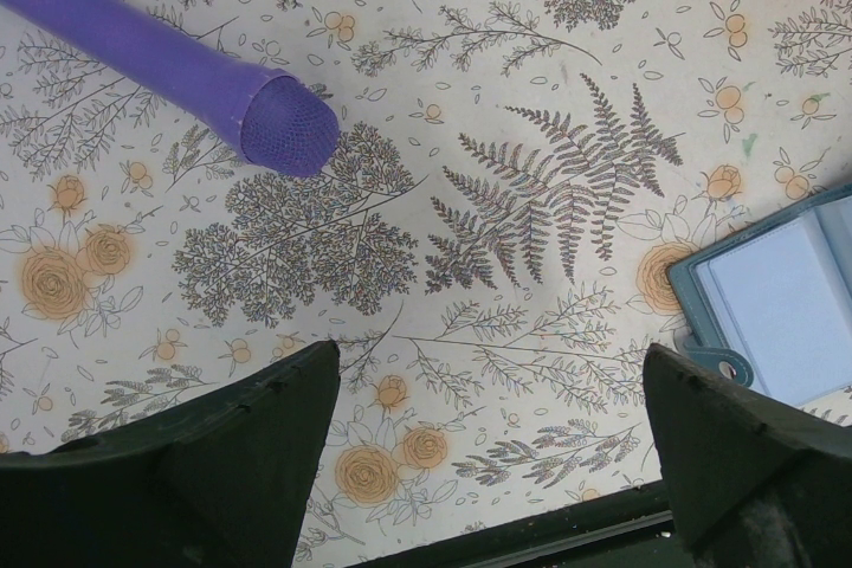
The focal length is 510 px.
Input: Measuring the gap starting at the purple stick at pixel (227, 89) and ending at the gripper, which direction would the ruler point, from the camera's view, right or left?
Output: Right
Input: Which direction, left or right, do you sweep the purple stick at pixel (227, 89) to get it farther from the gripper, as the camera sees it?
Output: Left
